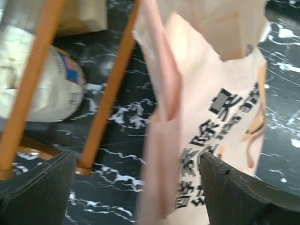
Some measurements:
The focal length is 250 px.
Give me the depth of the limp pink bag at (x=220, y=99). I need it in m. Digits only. 0.181
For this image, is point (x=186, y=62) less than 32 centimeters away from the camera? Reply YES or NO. YES
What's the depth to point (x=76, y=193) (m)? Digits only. 0.418
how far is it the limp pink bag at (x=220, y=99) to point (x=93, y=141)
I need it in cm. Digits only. 26.1
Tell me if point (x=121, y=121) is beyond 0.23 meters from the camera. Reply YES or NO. YES
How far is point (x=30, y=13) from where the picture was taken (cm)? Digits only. 29.7
